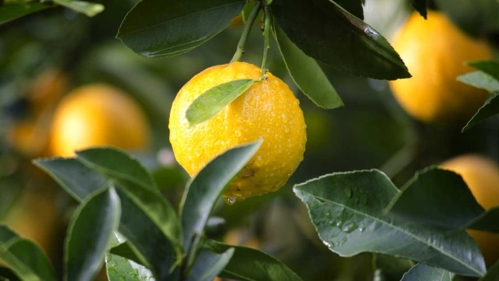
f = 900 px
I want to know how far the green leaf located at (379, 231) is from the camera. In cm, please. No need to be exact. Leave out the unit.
41
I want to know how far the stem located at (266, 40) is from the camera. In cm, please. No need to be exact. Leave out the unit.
43
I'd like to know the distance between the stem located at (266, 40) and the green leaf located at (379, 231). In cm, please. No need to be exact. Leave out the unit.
10
